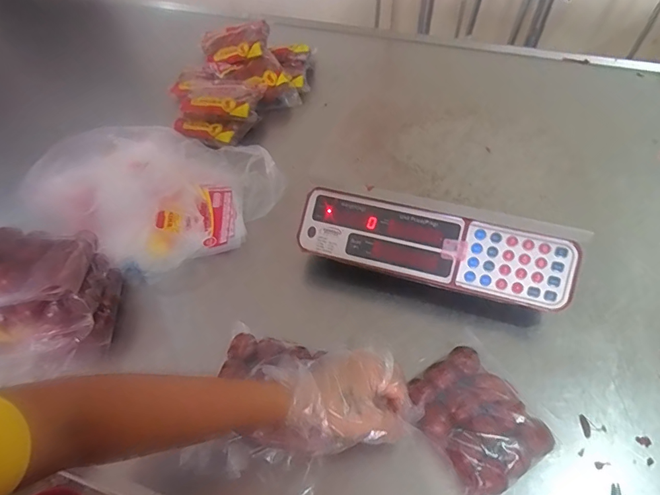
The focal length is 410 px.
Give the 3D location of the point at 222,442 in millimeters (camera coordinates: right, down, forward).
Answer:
(-111, 202, 427)

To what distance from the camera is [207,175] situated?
677 millimetres

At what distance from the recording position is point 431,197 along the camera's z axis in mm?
519

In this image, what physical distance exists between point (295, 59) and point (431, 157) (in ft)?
1.623

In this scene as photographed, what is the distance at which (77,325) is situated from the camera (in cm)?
46.3

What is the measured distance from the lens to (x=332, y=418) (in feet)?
1.178

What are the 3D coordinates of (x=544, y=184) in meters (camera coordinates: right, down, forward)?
(0.280, -0.083, 0.541)

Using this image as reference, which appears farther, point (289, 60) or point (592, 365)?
point (289, 60)

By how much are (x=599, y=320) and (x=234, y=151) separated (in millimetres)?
576

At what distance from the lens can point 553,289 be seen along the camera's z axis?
500 millimetres

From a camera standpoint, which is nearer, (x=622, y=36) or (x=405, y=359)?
(x=405, y=359)

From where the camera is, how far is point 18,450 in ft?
0.821

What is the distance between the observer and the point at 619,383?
48.3 centimetres

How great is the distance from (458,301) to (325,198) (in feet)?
0.744

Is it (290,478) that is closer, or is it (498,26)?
(290,478)

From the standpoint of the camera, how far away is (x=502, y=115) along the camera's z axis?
640 millimetres

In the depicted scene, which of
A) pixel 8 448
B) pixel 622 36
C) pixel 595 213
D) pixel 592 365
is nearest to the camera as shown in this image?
pixel 8 448

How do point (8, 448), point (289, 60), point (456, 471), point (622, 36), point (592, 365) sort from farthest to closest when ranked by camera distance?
point (622, 36) → point (289, 60) → point (592, 365) → point (456, 471) → point (8, 448)

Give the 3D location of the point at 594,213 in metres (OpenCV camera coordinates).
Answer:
(0.414, -0.053, 0.648)

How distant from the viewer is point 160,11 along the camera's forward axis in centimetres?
125.4

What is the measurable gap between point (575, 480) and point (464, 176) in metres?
0.362

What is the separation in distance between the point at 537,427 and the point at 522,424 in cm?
1.5

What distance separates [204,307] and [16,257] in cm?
22.0
